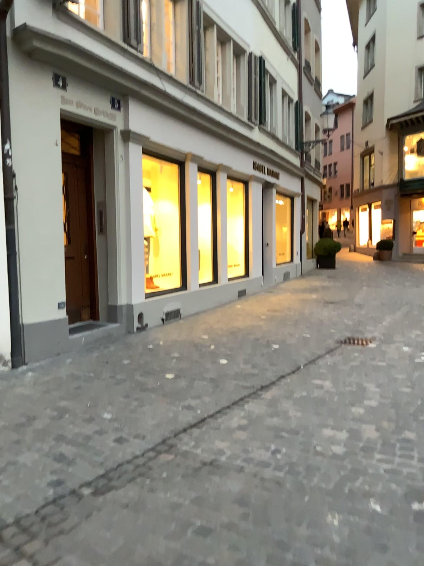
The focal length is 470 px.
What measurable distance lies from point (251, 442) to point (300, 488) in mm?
625

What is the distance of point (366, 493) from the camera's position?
2369 millimetres

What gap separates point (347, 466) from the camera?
2.65 meters

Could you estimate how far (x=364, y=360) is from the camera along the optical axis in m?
4.88

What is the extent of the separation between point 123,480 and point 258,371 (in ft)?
7.43

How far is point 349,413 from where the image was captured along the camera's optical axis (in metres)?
3.45

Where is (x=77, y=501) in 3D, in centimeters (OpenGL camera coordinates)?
(-69, -115, -239)

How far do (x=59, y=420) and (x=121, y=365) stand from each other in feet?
4.65

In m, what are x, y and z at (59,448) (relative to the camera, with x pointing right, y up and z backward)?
(-0.97, -1.10, -2.98)

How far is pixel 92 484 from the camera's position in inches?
101

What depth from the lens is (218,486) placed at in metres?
2.49

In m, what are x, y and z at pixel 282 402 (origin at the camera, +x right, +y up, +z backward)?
(0.57, -1.01, -3.74)

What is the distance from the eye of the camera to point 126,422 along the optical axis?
11.1ft

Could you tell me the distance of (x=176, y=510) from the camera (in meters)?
2.28

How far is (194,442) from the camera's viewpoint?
3.06m

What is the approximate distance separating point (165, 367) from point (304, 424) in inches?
74.2
